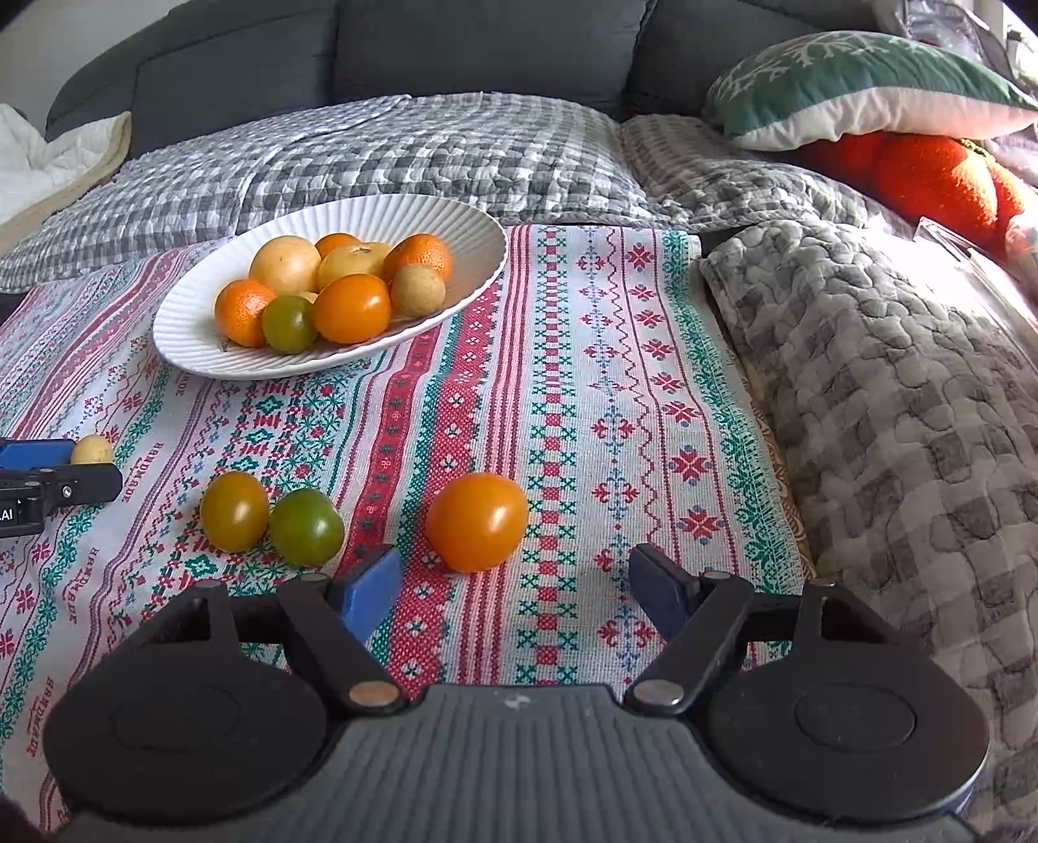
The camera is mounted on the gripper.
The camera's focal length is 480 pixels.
If the orange tomato at column 477, row 519 stays put, does the green snowflake pillow at column 823, row 86 need a nudge closer to the camera or farther from the camera to meet it?
1: farther
2: closer
2: closer
in this photo, which way does the white ribbed plate at column 189, row 340 have to slide to end up at the orange tomato at column 477, row 519: right or left?
1: left
2: right
2: right
How must the white ribbed plate at column 189, row 340 translate in the camera frame (left/right, up/down, forward/back) to arrive where the green snowflake pillow at column 823, row 86 is?
1: right: 446 mm, down: 259 mm, forward: 59 mm
2: right: 446 mm, up: 259 mm, forward: 59 mm
3: left: 446 mm, down: 259 mm, forward: 59 mm
4: left: 446 mm, up: 259 mm, forward: 59 mm
2: right: 446 mm, up: 259 mm, forward: 59 mm
Hey, can you tell me if the orange tomato at column 477, row 519 is narrower than 20 mm?
1: Yes
2: No
2: No
relative to the orange tomato at column 477, row 519, is the green snowflake pillow at column 823, row 86 down or up in the photo
1: down
2: up
2: up
